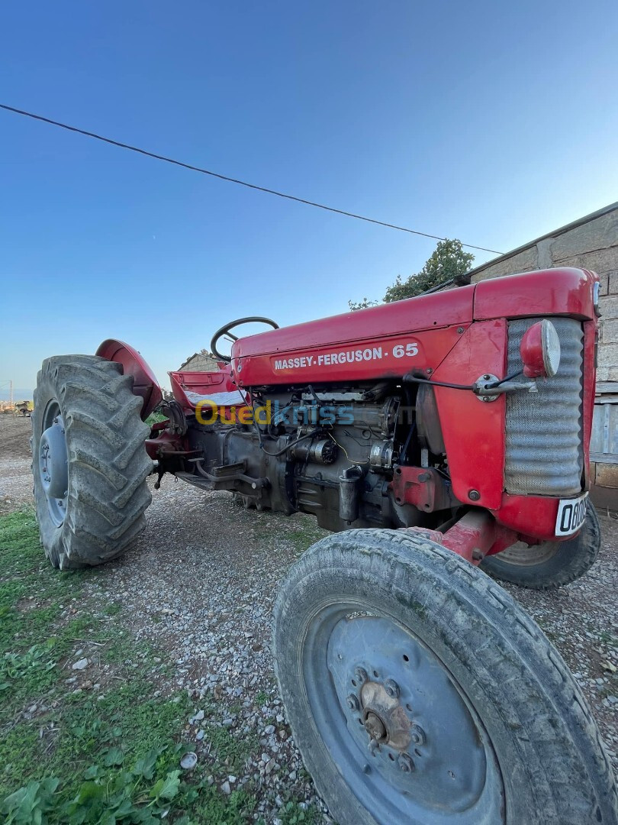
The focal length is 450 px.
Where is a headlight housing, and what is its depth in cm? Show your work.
Location: (541, 351)
Endpoints: (539, 377), (544, 318)
Size in the image = √((544 - 539)² + (377 - 318)²) = 59 px
Actual size ≈ 16.9 cm
Distance = focal length · actual size / size in the image = 450 · 16.9 / 59 = 128.9 cm
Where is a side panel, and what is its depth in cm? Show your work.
Location: (351, 359)
Endpoints: (234, 373), (460, 338)
Size in the image = √((460 - 234)² + (373 - 338)²) = 229 px
Actual size ≈ 92.0 cm
Distance = focal length · actual size / size in the image = 450 · 92.0 / 229 = 180.8 cm
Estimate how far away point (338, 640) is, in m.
1.282
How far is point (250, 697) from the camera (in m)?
1.607
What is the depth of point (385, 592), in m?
1.107
